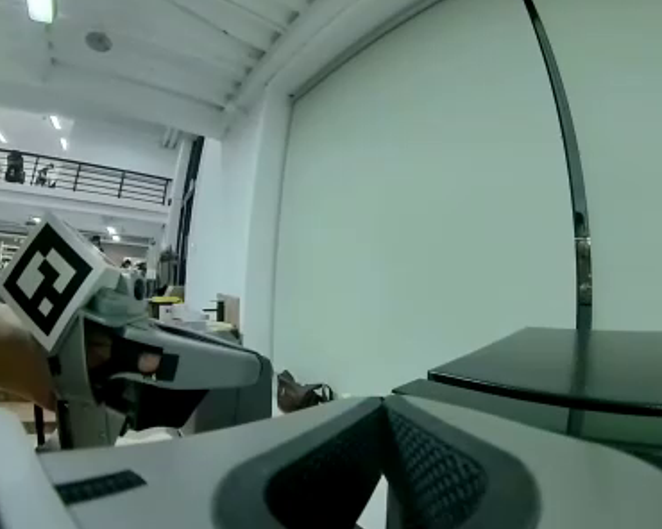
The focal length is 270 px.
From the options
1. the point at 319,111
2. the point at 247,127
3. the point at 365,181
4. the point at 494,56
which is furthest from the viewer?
the point at 247,127

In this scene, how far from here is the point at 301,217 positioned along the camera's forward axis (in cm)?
165.3

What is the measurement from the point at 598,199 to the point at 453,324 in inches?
23.66

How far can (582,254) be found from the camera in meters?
0.547

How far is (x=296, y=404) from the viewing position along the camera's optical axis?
1304mm

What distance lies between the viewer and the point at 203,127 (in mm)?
2643

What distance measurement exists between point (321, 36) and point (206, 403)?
2.025m

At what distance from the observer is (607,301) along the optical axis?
0.491 meters

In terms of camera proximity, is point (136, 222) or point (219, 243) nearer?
point (219, 243)

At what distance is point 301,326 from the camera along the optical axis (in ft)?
5.110

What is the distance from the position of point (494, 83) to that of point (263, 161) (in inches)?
60.92

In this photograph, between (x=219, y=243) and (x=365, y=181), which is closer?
(x=365, y=181)

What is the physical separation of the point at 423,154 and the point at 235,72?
6.863ft

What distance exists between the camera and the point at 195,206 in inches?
135.07

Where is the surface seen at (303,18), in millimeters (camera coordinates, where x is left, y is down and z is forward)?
(253, -1599, 1427)

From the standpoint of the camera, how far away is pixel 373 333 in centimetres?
111.7

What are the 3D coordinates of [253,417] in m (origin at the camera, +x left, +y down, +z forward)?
(0.366, 0.676, 1.124)

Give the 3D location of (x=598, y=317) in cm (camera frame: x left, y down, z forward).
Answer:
(-72.0, 15.1, 50.9)

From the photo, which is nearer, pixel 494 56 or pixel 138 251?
pixel 494 56

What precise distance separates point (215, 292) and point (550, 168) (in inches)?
95.48

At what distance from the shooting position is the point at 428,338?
0.904 meters

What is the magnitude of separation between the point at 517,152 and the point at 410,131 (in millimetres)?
484

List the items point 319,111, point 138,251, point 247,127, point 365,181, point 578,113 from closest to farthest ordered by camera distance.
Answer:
point 578,113
point 365,181
point 319,111
point 247,127
point 138,251
